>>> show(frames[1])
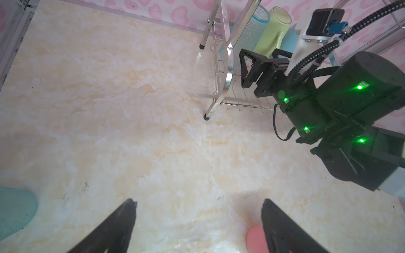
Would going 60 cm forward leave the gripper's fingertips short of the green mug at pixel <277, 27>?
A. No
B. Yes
A

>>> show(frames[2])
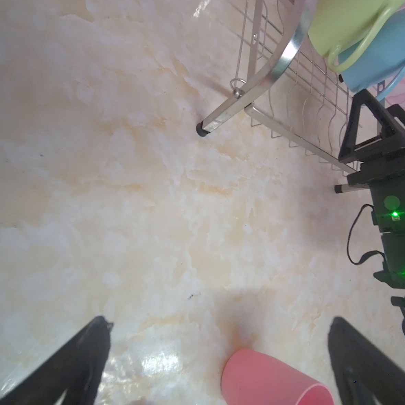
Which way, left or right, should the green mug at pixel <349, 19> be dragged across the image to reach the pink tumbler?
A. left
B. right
A

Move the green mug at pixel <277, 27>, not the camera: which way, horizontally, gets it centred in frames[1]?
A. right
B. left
B

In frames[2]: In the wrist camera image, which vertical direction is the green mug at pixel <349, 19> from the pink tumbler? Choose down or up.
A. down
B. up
B

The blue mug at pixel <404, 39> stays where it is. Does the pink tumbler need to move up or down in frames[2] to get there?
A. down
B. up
B

